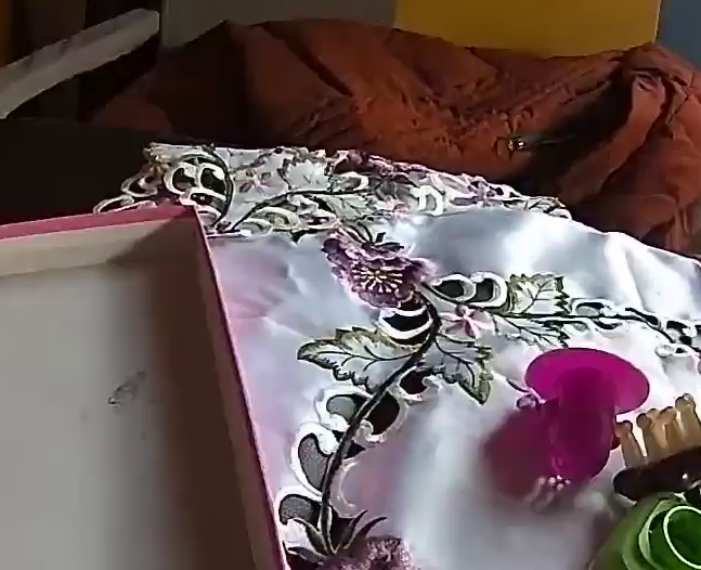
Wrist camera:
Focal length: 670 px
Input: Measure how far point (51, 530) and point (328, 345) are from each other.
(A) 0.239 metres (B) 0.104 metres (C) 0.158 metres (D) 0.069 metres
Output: C
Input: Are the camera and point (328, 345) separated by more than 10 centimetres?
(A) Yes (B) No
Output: A
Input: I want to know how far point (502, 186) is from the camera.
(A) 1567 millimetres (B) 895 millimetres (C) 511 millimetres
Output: C
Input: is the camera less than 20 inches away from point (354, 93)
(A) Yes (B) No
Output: B
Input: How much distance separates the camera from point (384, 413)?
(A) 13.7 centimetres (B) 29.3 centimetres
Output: B
